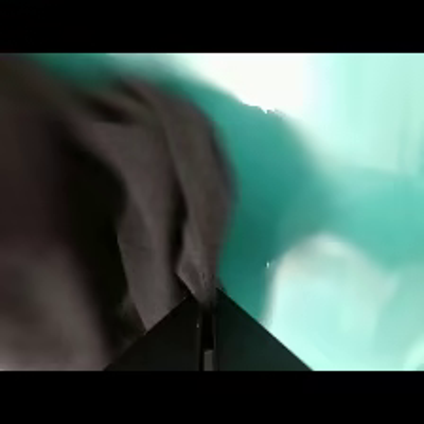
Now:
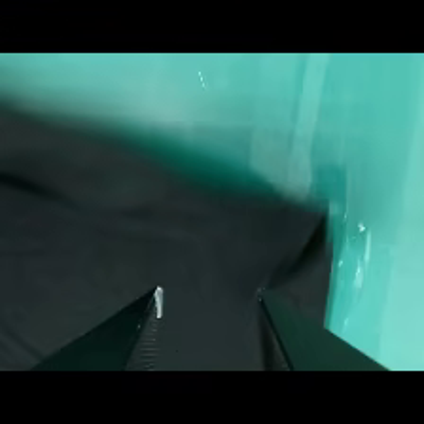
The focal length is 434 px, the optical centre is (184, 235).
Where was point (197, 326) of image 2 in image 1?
out of view
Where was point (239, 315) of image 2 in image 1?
out of view
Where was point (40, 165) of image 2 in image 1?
out of view
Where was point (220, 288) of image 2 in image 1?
out of view
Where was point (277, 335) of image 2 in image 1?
on the gripper
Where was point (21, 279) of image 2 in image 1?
out of view
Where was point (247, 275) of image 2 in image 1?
out of view
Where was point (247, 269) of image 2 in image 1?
out of view
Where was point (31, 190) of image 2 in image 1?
out of view
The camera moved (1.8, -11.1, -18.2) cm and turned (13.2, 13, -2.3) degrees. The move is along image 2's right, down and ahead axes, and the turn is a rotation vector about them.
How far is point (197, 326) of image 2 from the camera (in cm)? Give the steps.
In image 1: out of view, so can't triangulate
Estimated depth ~ 32.2 cm
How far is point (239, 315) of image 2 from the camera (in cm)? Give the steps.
In image 1: out of view, so can't triangulate
Estimated depth ~ 31.5 cm
